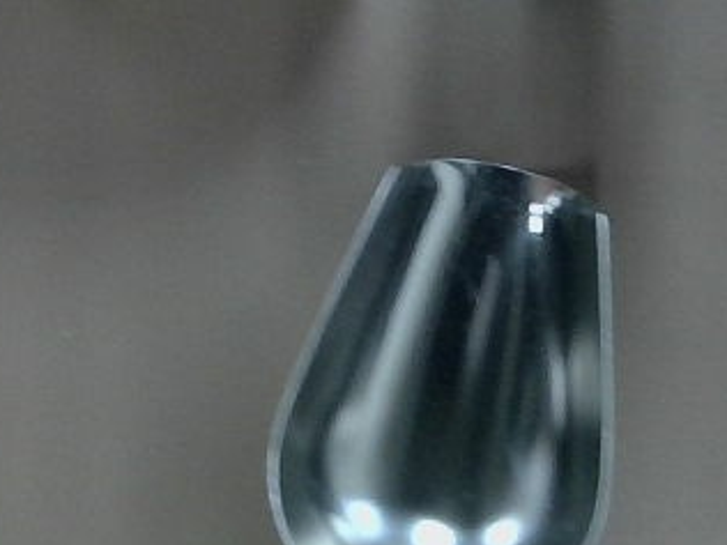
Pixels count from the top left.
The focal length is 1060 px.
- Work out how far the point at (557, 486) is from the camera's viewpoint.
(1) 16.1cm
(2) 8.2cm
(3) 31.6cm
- 3
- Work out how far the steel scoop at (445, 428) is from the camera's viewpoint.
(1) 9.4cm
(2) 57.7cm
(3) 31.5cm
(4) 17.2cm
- 3
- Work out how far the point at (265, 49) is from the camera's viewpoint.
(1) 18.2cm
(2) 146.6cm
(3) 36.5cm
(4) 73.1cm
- 3
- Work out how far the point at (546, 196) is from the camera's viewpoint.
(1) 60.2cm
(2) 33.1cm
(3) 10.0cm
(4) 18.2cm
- 2
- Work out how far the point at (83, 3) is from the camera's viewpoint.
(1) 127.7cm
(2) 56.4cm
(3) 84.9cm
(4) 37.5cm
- 4
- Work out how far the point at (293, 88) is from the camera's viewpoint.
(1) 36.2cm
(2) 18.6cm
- 1
